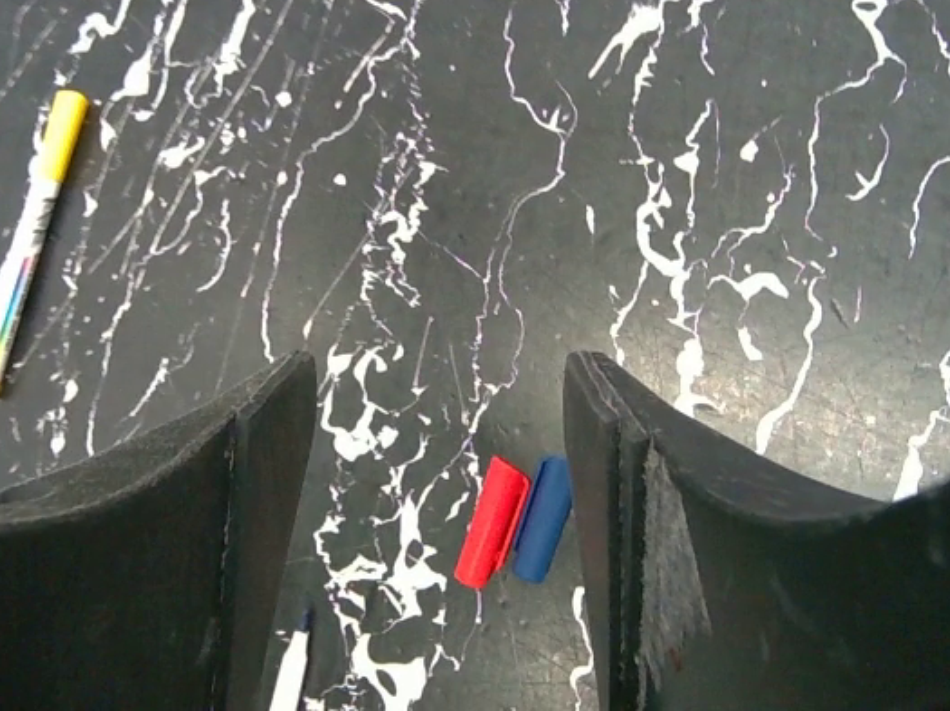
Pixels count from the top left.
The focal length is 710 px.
For the red cap at [505, 485], the width is 14 millimeters.
The longest measurement of the red cap at [505, 485] is around 41 millimeters.
Depth-wise, of the yellow-capped pen at [67, 113] and the blue cap at [551, 502], the nearer is the blue cap.
Measured point to point, the red cap at [505, 485] and the yellow-capped pen at [67, 113] are 258 millimeters apart.
